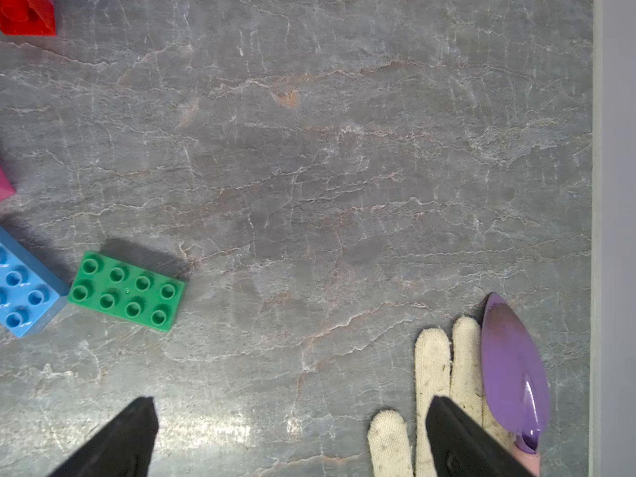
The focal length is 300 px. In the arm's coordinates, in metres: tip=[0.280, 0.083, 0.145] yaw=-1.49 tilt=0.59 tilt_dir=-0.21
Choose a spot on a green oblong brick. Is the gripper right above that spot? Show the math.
Green oblong brick: pixel (126, 292)
Where the gripper would land: (257, 336)
Offset right in the picture ≈ -0.085 m
Offset up in the picture ≈ 0.032 m
Picture right, in the arm's axes = (cos(yaw), sin(yaw)) = (cos(-1.49), sin(-1.49)) = (0.081, -0.997)
Picture up, in the arm's axes = (-sin(yaw), cos(yaw)) = (0.997, 0.081)
Move = offset right × picture right + offset up × picture up = -0.085 × (0.081, -0.997) + 0.032 × (0.997, 0.081) = (0.025, 0.087) m
New position = tip + move = (0.280, 0.083) + (0.025, 0.087) = (0.305, 0.170) m
Length of the move = √(0.025² + 0.087²) = 0.091 m
Lined up (within 0.02 m)? 0.091 ≥ 0.02, so no
